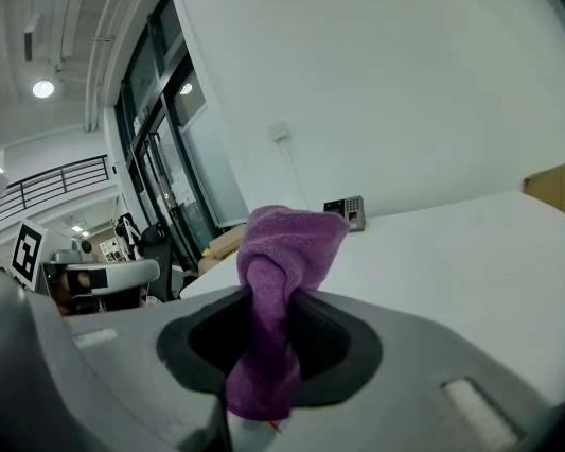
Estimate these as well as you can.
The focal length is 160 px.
Query: Tell me how far it is between the cloth at <271, 302> and the spot at <384, 122>. In cm, please. Digits only.
Result: 73.4
Query: Tell me how far it is between the spot at <219, 206> and the spot at <210, 79>. In cm, please. Digits only.
Result: 121.8
Query: Tell me how far it is between the spot at <295, 161> and the spot at <353, 254>. In cm, please. Digits only.
Result: 51.6
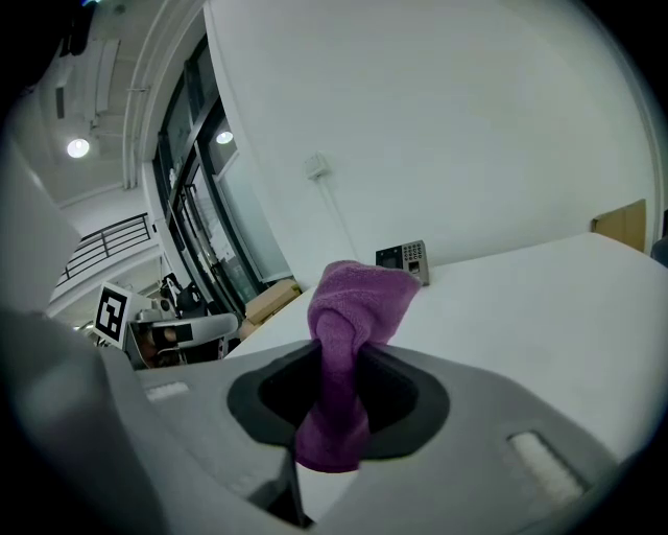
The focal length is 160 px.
Query: Tell me how far it is between the spot at <281, 311> and the cloth at <355, 304>. In cm, please. Digits only.
Result: 63.8
Query: Tell me how far it is between the spot at <229, 303> and the spot at <360, 208>. In cm, please. Digits only.
Result: 240.8
Query: Tell me how far it is between the spot at <368, 305> and the spot at <462, 355>. In cm, please. Digits only.
Result: 22.3
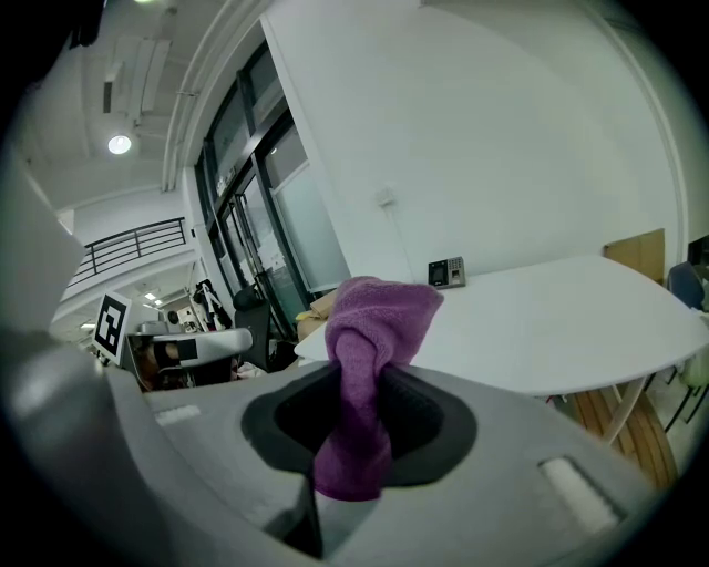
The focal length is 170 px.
Query: Tell me how far it is between the purple cloth at <376, 319> and the spot at <444, 281>. In cm, please. Digits only.
Result: 65.2
Query: Tell me how far it is between the spot at <242, 229> and the spot at <466, 146>. In cm, please. Digits only.
Result: 272.4
Query: Tell me how far it is between the spot at <306, 384> and the spot at <277, 271>. In cm, please. Digits only.
Result: 223.9
